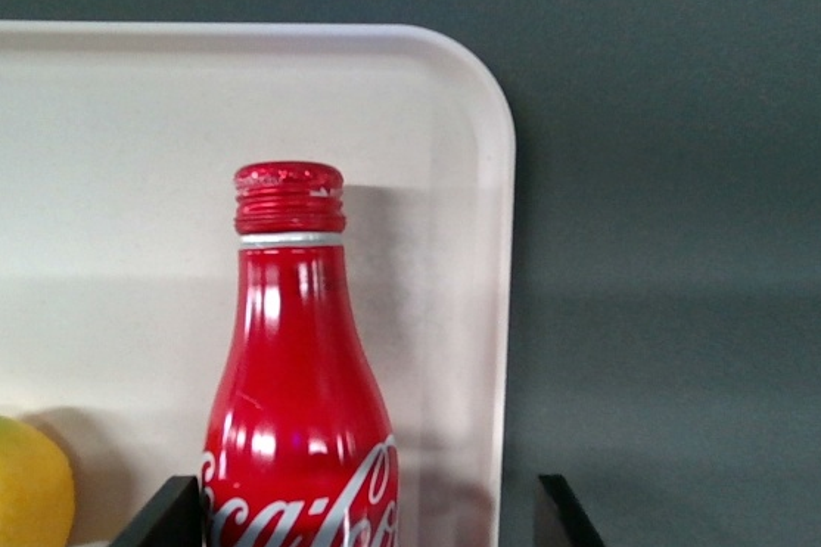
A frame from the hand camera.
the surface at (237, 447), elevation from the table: 5.3 centimetres
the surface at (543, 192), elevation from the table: 0.0 centimetres
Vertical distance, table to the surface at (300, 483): 5.7 centimetres
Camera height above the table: 18.0 centimetres
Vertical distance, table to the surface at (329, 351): 4.6 centimetres
